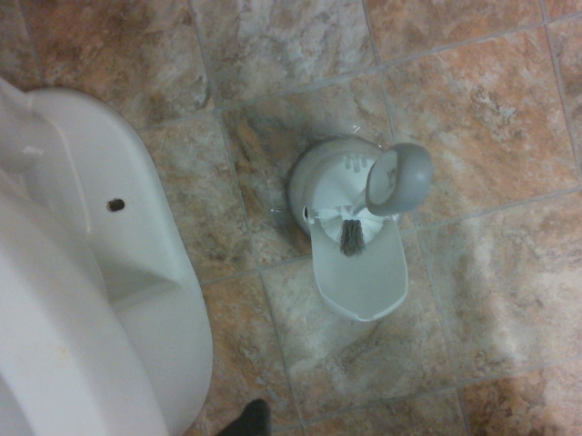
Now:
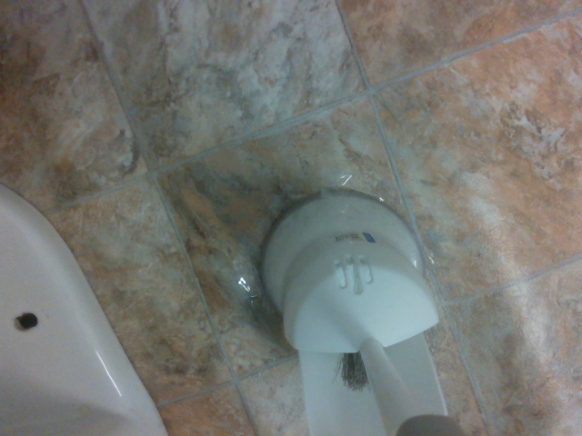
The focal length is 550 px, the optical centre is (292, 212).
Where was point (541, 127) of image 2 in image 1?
[499, 105]
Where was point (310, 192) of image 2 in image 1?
[329, 135]
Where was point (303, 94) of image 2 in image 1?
[332, 63]
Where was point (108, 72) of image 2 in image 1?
[197, 34]
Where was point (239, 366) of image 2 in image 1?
[263, 259]
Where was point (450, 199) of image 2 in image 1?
[429, 150]
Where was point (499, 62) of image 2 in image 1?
[473, 55]
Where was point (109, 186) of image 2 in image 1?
[186, 116]
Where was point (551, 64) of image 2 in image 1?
[509, 60]
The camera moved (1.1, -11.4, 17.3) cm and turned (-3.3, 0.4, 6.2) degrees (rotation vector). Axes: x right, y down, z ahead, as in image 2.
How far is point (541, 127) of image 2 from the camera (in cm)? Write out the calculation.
In image 1: (499, 105)
Lens distortion: small
Without the rotation = (499, 105) rotated by (3.3, -0.4, -6.2) degrees = (483, 50)
Parallax in y = 50 − 127 = -77 px
Pixels from centre = 50 − 212 = -162 px
Depth = (focal length × move down − pixels from centre × move ahead) ÷ parallax = (550 × (-11.4) − (-162) × 17.3) ÷ (-77) = (-6270 − (-2802.6)) ÷ (-77) = -3467.4 ÷ (-77) = 45.0 cm
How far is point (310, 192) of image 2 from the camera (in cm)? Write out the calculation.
In image 1: (329, 135)
Lens distortion: small
Without the rotation = (329, 135) rotated by (3.3, -0.4, -6.2) degrees = (315, 99)
Parallax in y = 99 − 192 = -93 px
Pixels from centre = 99 − 212 = -113 px
Depth = (focal length × move down − pixels from centre × move ahead) ÷ parallax = (550 × (-11.4) − (-113) × 17.3) ÷ (-93) = (-6270 − (-1954.9)) ÷ (-93) = -4315.1 ÷ (-93) = 46.4 cm
